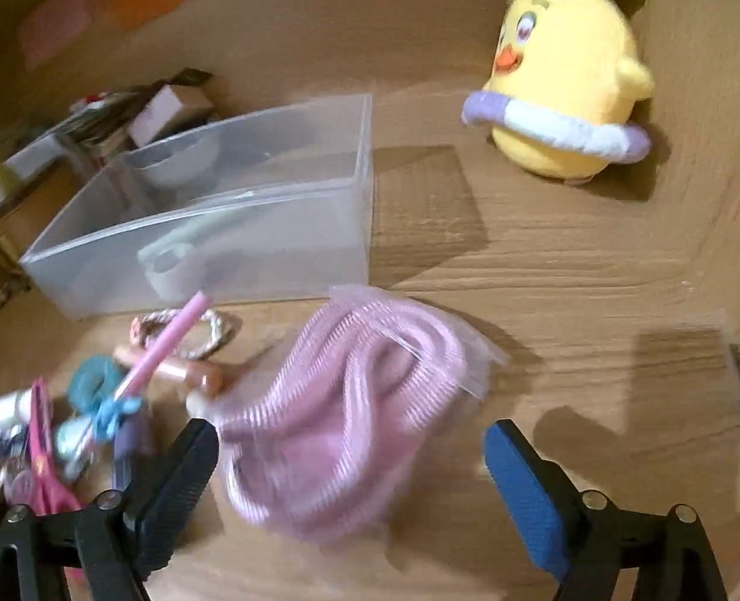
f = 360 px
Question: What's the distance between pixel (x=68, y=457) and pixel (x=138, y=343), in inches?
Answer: 3.4

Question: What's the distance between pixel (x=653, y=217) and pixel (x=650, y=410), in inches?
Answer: 7.6

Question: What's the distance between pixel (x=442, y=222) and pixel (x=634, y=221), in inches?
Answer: 6.5

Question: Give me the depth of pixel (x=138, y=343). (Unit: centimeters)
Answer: 19.6

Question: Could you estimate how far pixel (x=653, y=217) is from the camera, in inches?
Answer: 9.3

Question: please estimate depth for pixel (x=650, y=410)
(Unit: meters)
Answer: 0.135

